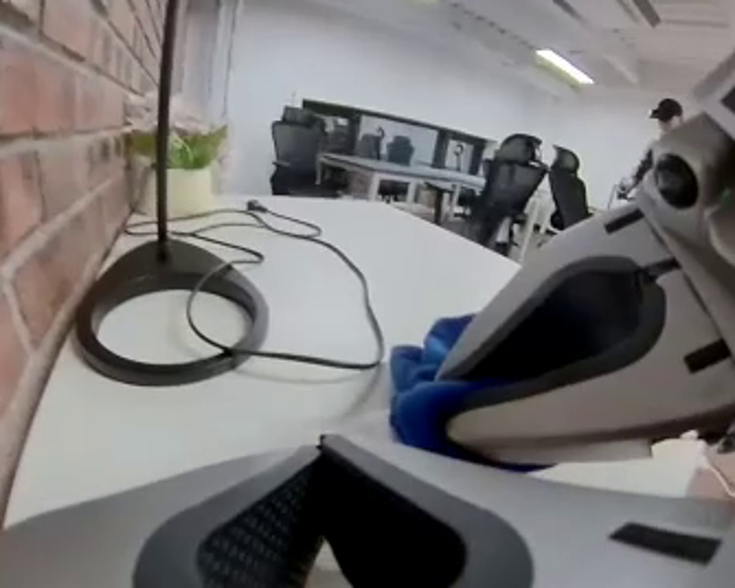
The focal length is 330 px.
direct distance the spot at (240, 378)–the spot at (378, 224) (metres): 0.49
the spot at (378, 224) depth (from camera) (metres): 0.63
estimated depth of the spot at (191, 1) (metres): 2.30
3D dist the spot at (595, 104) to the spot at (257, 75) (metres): 4.66
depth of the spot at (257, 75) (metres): 2.97
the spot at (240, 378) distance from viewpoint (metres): 0.19
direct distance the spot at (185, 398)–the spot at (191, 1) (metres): 4.00
